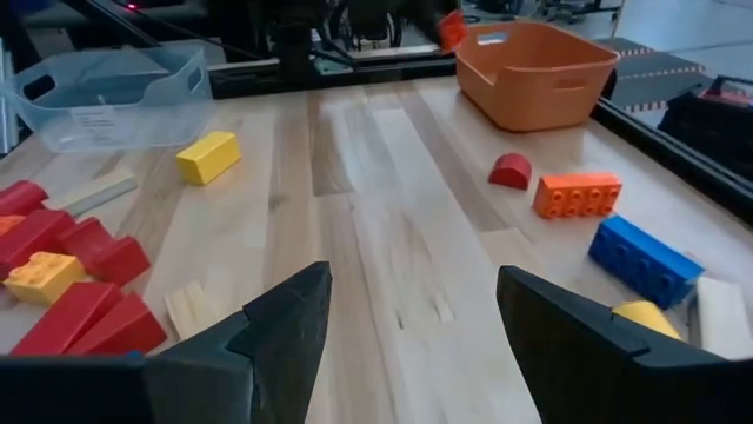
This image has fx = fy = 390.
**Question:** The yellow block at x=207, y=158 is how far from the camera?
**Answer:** Roughly 15.3 in.

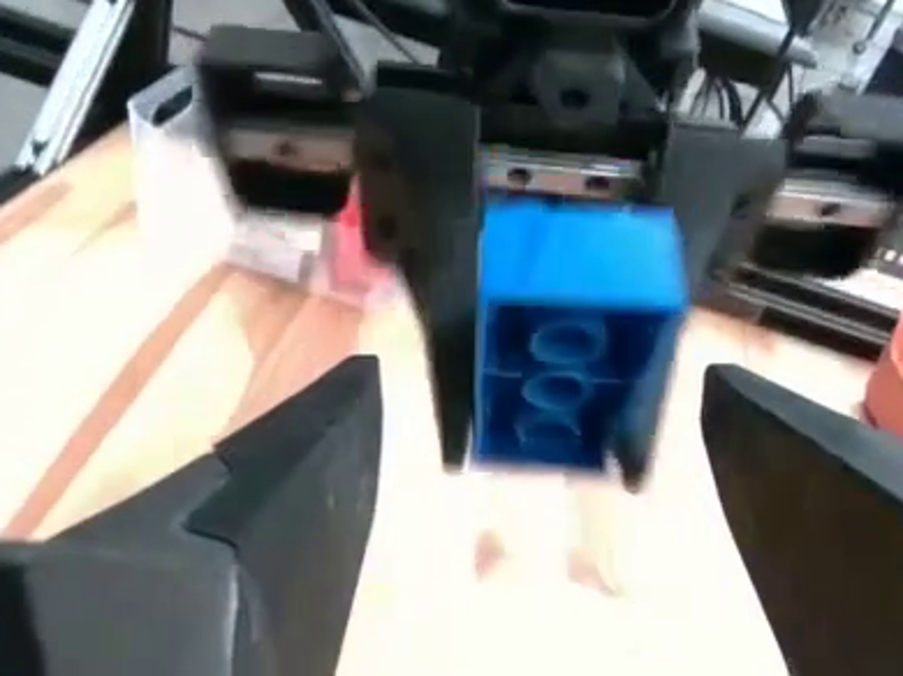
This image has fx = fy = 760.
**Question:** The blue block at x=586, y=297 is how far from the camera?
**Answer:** Roughly 4.6 in.

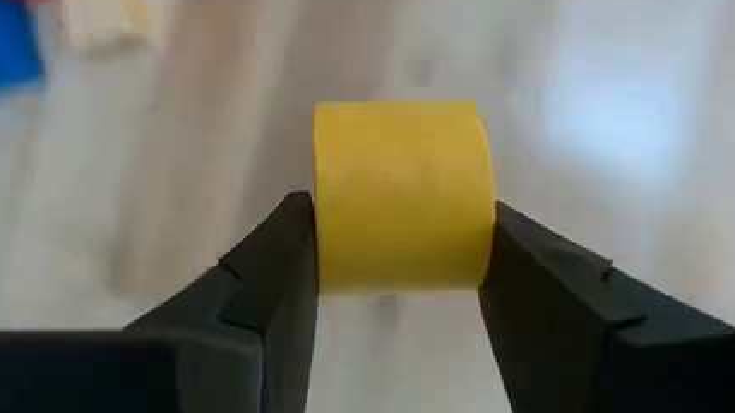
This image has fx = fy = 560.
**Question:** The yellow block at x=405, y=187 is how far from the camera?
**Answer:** Roughly 3.5 in.

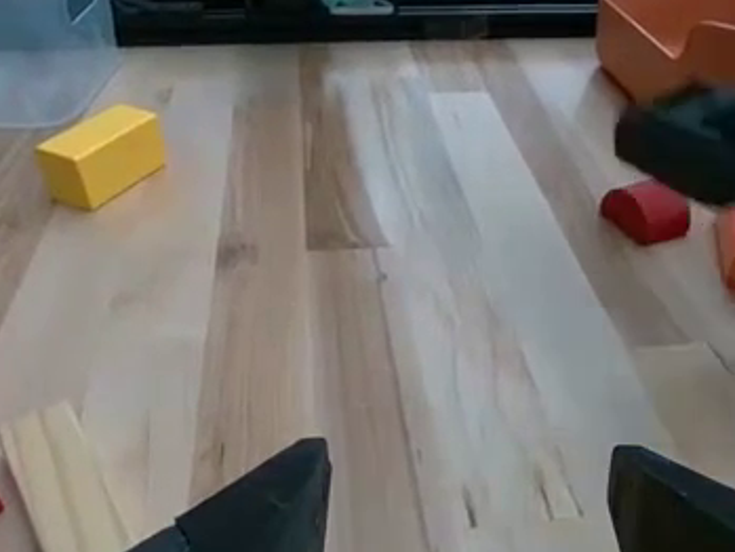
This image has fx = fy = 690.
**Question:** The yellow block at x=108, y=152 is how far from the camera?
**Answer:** Roughly 13.9 in.

